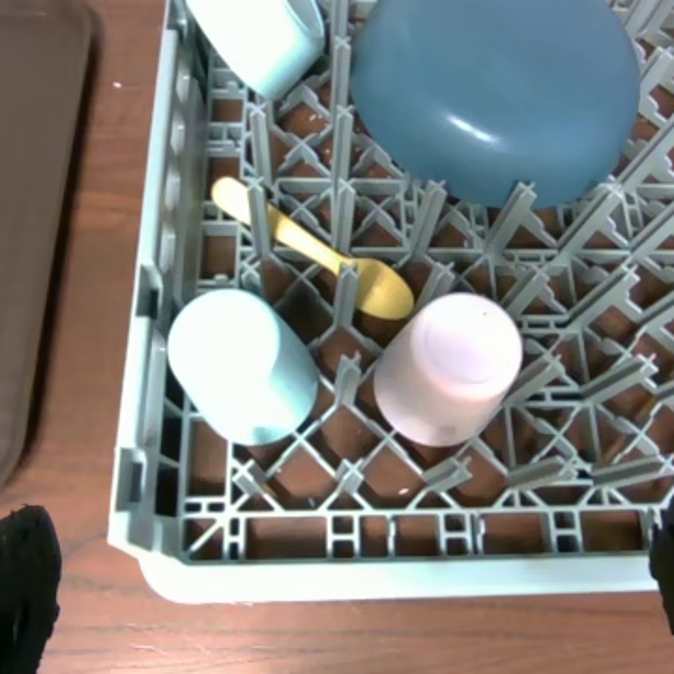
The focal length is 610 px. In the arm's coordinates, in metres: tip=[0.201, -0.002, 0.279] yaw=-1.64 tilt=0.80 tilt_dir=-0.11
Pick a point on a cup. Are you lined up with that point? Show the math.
Cup: pixel (240, 358)
Spot straight below the gripper: (323, 568)
Error right in the image ≈ -0.044 m
Error up in the image ≈ 0.094 m
Image right, in the arm's axes = (cos(yaw), sin(yaw)) = (cos(-1.64), sin(-1.64)) = (-0.069, -0.998)
Image up, in the arm's axes = (-sin(yaw), cos(yaw)) = (0.998, -0.069)
Move = error right * image right + error up * image up = -0.044 * (-0.069, -0.998) + 0.094 * (0.998, -0.069) = (0.097, 0.037) m
Goal = tip + move = (0.201, -0.002) + (0.097, 0.037) = (0.298, 0.035) m
Distance to move = sqrt(0.097^2 + 0.037^2) = 0.104 m
Lined up (within 0.02 m)? 0.104 >= 0.02, so no
